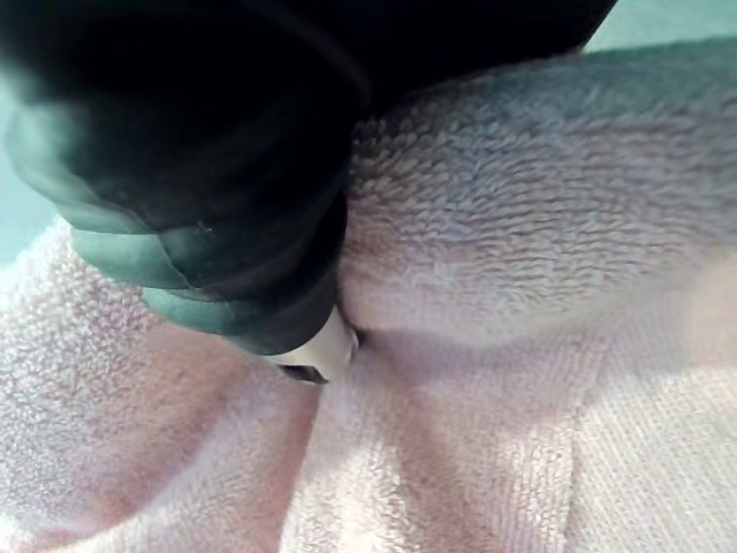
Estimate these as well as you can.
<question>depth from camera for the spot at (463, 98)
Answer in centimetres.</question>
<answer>7 cm.</answer>
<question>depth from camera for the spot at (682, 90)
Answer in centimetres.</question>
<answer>7 cm.</answer>
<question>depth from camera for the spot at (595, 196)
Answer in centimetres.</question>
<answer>9 cm.</answer>
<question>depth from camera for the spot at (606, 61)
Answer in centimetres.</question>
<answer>6 cm.</answer>
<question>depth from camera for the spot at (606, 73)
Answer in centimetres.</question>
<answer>6 cm.</answer>
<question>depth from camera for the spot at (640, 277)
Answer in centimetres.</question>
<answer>9 cm.</answer>
